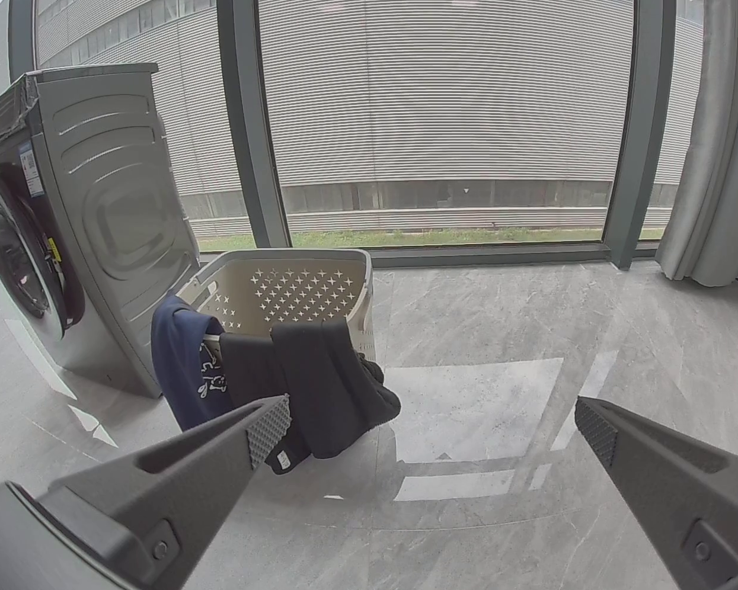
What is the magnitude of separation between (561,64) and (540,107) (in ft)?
0.596

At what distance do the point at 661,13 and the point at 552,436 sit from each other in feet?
4.442

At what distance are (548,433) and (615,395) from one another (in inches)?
8.78

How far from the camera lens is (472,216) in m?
1.172

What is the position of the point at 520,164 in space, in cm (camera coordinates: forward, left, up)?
(101.8, -57.2, 49.1)

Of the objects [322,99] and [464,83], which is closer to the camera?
[464,83]

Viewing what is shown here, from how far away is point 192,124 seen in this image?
1.057 meters

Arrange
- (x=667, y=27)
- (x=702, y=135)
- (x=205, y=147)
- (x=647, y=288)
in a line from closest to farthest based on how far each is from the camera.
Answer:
(x=667, y=27) < (x=702, y=135) < (x=647, y=288) < (x=205, y=147)

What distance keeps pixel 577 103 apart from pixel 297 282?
3.763 ft

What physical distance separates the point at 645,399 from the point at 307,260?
89.9 centimetres

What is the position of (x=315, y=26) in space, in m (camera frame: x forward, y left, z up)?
(0.824, 0.226, 0.902)

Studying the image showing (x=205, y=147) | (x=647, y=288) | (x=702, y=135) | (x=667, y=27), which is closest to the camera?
(x=667, y=27)

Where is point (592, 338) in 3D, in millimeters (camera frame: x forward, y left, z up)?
(786, -661, -154)

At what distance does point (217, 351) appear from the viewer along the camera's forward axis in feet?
1.752

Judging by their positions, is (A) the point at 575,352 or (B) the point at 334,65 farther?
(B) the point at 334,65

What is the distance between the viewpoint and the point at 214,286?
2.238 feet

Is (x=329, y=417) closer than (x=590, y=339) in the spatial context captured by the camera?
Yes

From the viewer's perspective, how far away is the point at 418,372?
0.812m

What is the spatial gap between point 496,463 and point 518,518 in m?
0.122

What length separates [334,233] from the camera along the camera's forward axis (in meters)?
1.296

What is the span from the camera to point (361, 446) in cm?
66.0

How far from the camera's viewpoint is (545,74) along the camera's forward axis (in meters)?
0.799

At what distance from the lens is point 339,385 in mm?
486
